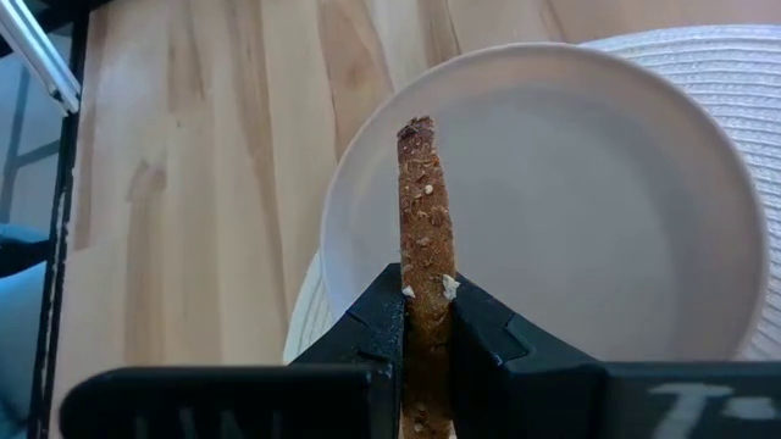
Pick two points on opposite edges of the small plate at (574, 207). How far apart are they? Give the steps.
Physical size ≈ 19.6 cm
Edge pixels: (340, 164), (764, 229)
Size in the image = √((764 − 340)² + (229 − 164)²) = 429 px
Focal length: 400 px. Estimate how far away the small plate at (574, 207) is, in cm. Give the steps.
Depth = focal length × physical size ÷ size in the image = 400 × 19.6 ÷ 429 = 18.3 cm
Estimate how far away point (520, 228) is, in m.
0.195
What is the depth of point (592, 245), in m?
0.183
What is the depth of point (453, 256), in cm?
9.1
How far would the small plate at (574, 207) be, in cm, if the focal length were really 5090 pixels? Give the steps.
Depth = focal length × physical size ÷ size in the image = 5090 × 19.6 ÷ 429 = 232.6 cm
